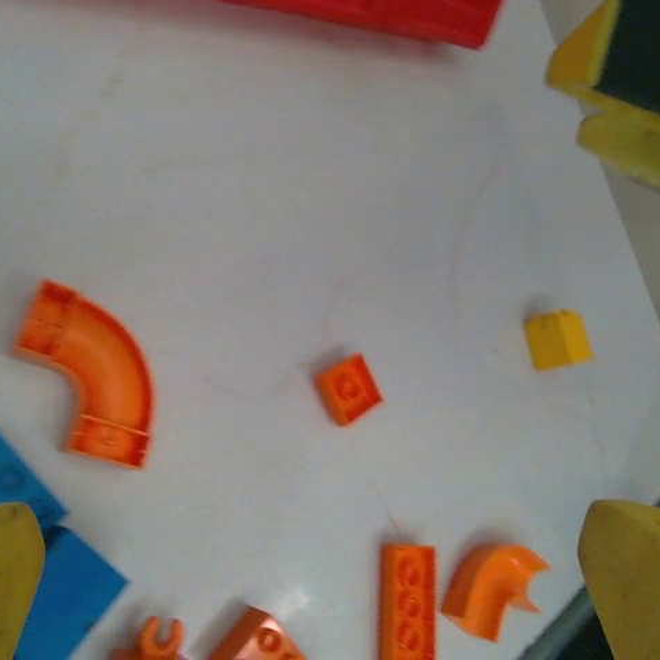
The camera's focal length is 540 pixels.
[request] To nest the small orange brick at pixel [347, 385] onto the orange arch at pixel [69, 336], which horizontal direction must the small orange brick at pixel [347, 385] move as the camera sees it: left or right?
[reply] left
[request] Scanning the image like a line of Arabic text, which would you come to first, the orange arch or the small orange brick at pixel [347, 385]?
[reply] the small orange brick
